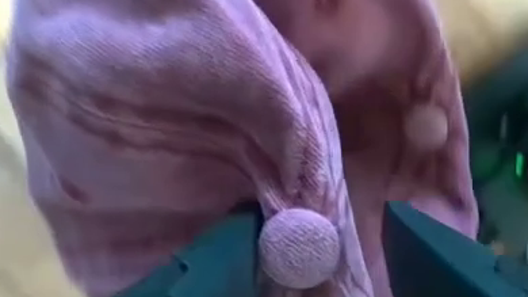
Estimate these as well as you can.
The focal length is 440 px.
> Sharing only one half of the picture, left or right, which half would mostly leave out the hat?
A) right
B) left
A
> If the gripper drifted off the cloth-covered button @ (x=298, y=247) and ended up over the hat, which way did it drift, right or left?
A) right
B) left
B
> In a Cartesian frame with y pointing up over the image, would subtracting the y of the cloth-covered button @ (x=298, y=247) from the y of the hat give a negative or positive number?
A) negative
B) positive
B
